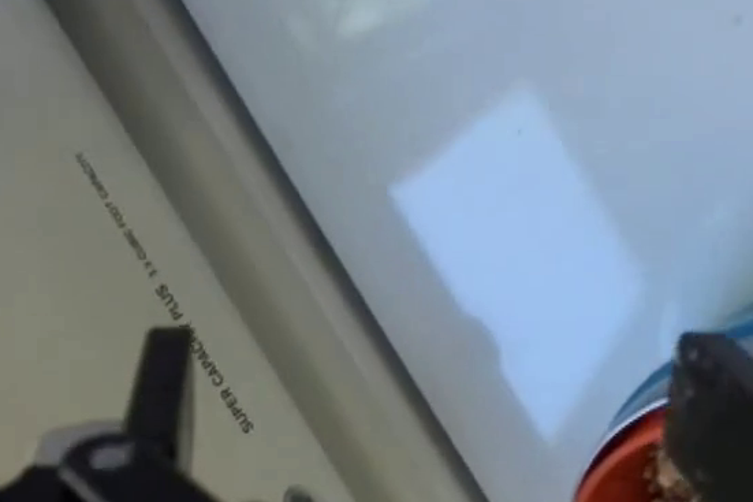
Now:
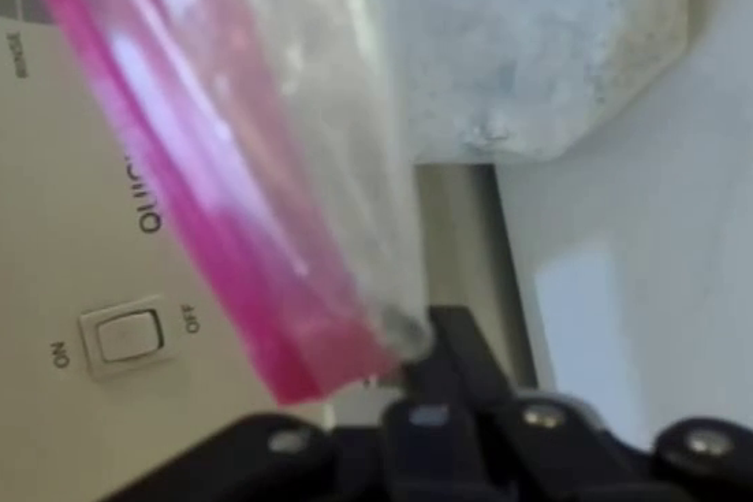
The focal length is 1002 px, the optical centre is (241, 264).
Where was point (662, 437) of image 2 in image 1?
on the gripper
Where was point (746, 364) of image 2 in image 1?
[392, 42]
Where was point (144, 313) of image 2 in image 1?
out of view
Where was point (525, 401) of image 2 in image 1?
on the gripper
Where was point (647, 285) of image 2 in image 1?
[297, 8]
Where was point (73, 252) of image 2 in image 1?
out of view
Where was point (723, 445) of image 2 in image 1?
on the gripper
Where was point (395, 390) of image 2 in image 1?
on the gripper
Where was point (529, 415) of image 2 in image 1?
on the gripper
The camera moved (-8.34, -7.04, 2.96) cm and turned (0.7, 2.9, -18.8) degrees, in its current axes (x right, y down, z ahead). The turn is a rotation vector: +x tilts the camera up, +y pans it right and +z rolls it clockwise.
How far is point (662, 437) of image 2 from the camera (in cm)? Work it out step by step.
Same point in image 1: it moves with the camera, so can't triangulate
Depth by eye: about 12.3 cm
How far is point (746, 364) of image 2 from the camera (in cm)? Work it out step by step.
Same point in image 1: (392, 42)
Lens distortion: small
Corrected for the turn = (392, 42) rotated by (-0.7, -2.9, 18.8) degrees = (402, 108)
Disparity in x = 402 - 746 = -344 px
Pixels from centre = 402 - 241 = 161 px
Depth = (focal length * move right - pixels from centre * move ahead) / disparity = (1002 * (-8.34) - 161 * 2.96) / (-344) = (-8356.68 - 476.56) / (-344) = -8833.24 / (-344) = 25.7 cm
